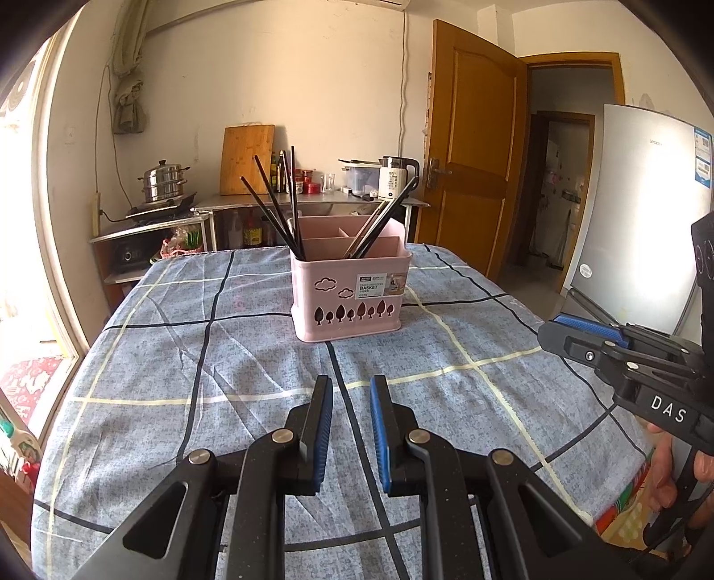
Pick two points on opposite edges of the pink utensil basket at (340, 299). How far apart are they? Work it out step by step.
Physical size ≈ 17.3 cm
Opposite edges: (350, 215), (352, 337)
Apparent size = √((352 − 350)² + (337 − 215)²) = 122 px
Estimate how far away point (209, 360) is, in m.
0.298
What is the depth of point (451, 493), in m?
0.056
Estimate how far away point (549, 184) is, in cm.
255.9
